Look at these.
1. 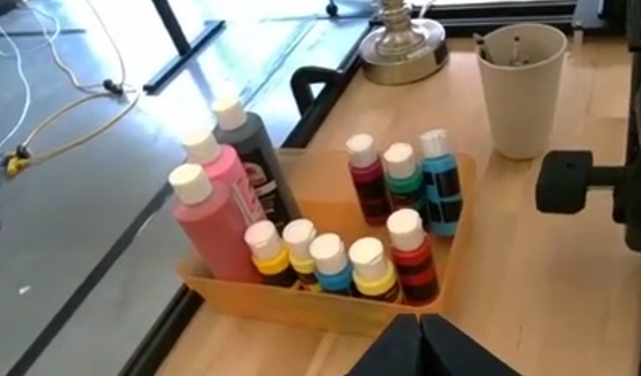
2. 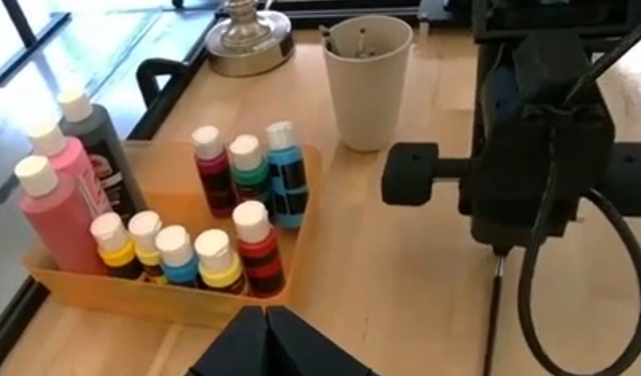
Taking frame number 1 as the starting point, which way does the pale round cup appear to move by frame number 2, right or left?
Left.
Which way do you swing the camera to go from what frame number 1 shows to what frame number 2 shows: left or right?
Right.
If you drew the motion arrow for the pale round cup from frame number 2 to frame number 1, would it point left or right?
Right.
